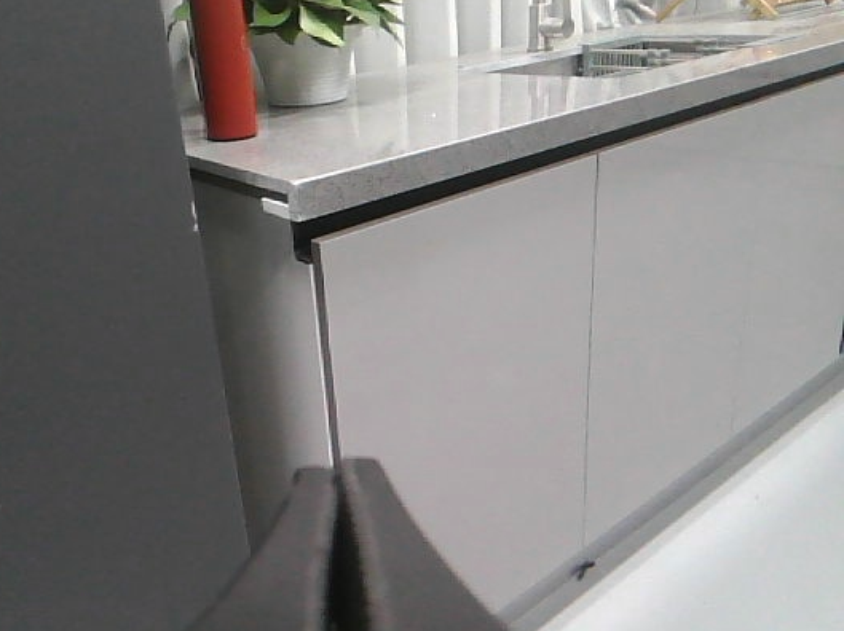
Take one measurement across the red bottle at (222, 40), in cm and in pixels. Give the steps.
Real size ~ 6.7 cm
Opposite edges: (193, 45), (248, 37)
Size in the image = sqrt((248 - 193)**2 + (45 - 37)**2) = 56 px
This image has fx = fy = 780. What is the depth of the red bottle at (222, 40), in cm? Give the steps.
Distance from the camera = focal length * real size / size in the image = 780 * 6.7 / 56 = 93.3 cm
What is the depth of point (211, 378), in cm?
72.1
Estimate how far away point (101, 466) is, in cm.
66.9
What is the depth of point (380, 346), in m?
0.899
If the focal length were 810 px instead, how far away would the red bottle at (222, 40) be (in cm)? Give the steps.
Distance from the camera = focal length * real size / size in the image = 810 * 6.7 / 56 = 96.9 cm
